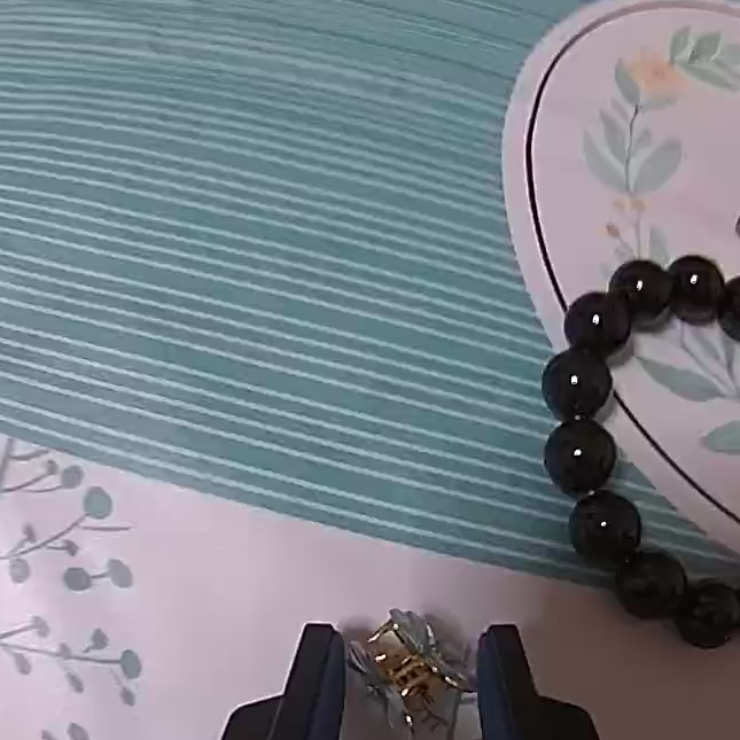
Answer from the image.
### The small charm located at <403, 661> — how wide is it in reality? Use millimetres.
Best guess: 18 millimetres.

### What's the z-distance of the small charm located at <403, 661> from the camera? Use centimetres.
Somewhere near 13.3 centimetres.

